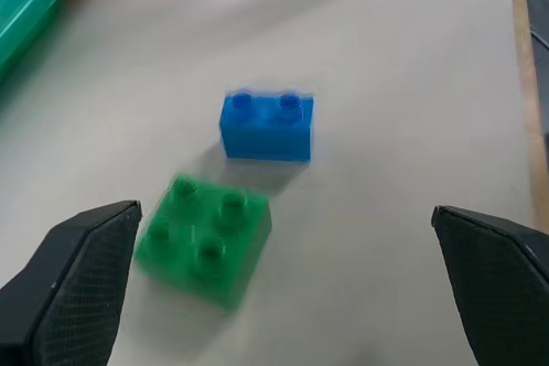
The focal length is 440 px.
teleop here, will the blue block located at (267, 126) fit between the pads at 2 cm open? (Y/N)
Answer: N.
